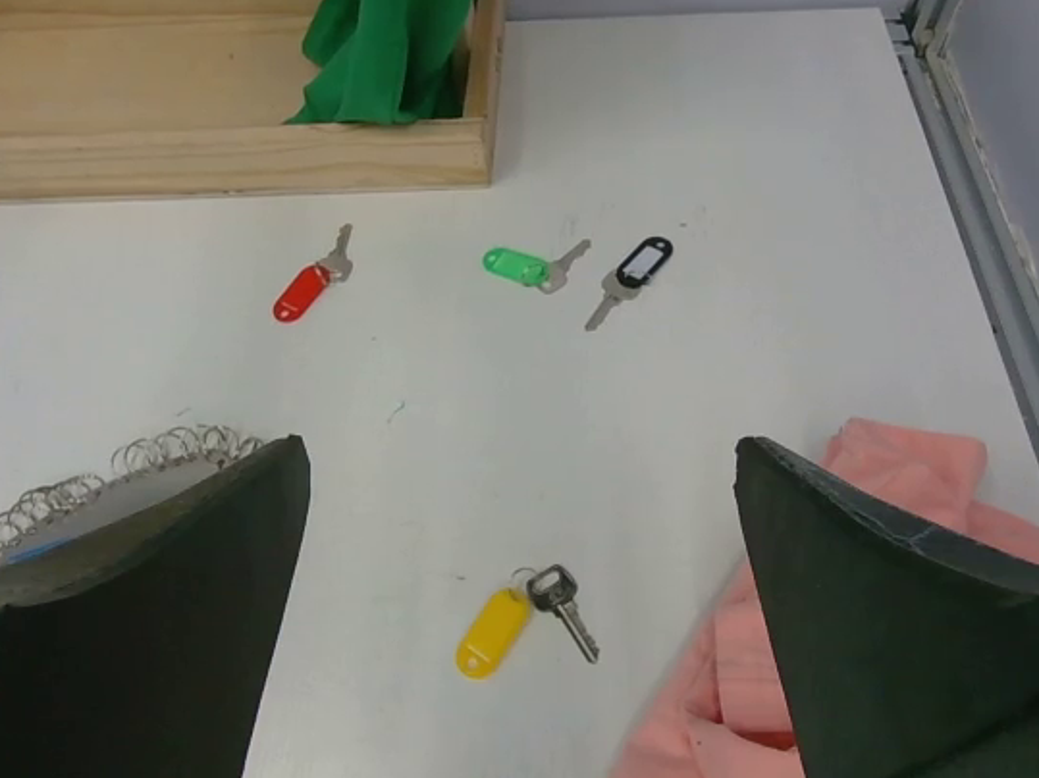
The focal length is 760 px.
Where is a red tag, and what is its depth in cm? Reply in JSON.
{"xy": [309, 282], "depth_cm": 50.9}
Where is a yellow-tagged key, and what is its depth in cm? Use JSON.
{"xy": [506, 613], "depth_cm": 38.4}
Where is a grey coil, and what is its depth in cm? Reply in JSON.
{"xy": [218, 445], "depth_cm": 45.3}
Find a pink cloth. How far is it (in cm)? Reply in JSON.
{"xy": [712, 759], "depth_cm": 30.3}
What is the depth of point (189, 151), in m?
0.53
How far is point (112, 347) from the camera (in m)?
0.50
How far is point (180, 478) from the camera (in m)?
0.44
